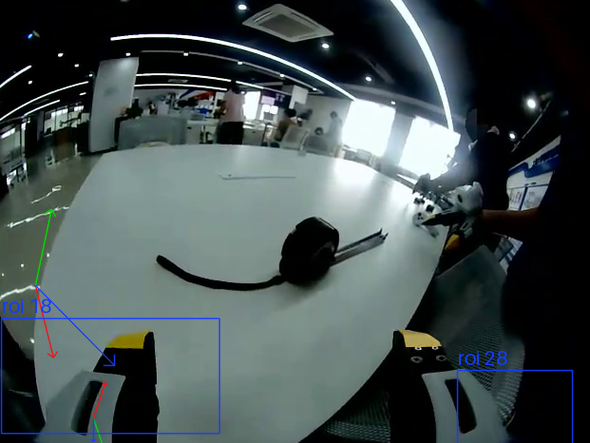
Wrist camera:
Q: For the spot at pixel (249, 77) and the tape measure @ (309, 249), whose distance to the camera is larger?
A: spot at pixel (249, 77)
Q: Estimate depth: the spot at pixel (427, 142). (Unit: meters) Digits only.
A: 4.1
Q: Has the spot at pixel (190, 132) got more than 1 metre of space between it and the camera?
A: yes
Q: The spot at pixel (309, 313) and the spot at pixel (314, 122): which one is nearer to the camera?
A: spot at pixel (309, 313)
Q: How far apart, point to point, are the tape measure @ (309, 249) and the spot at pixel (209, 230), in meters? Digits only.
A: 0.2
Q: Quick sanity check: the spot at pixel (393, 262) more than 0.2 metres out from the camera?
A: yes
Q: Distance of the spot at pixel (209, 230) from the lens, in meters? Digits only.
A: 0.3
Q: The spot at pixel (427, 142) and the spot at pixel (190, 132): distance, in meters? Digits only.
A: 5.2
